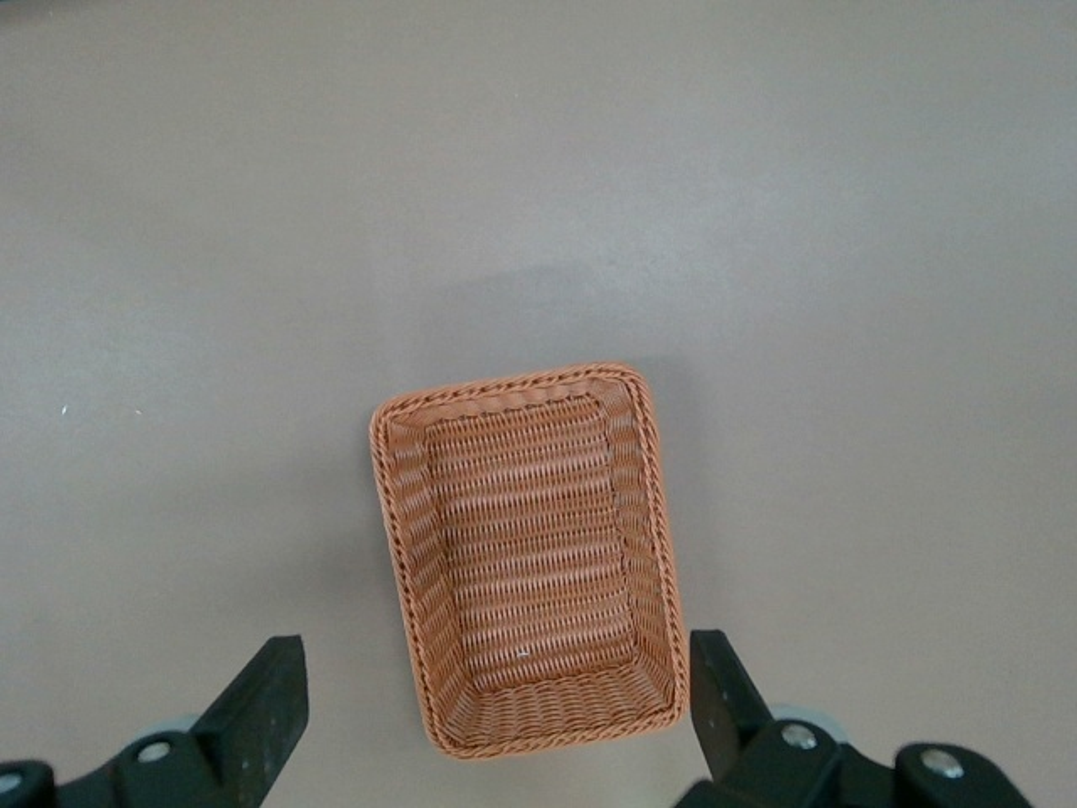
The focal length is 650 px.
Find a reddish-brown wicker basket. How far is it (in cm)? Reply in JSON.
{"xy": [529, 559], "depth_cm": 62.6}
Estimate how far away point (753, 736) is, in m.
0.11
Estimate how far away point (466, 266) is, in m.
0.60
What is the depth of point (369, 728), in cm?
64.6
